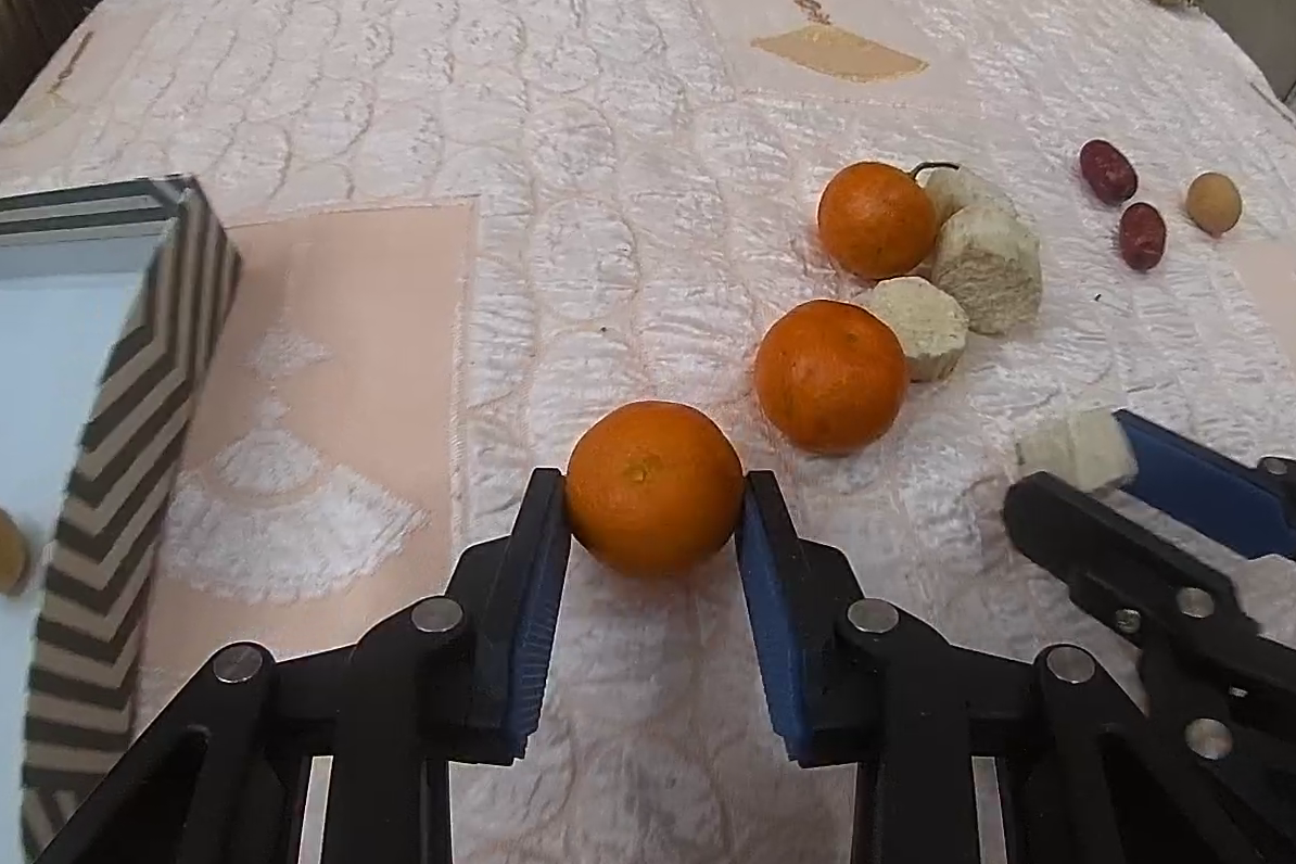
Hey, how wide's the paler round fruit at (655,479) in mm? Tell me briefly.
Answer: Somewhere near 31 millimeters.
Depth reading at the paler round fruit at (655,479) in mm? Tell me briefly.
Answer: Close to 107 millimeters.
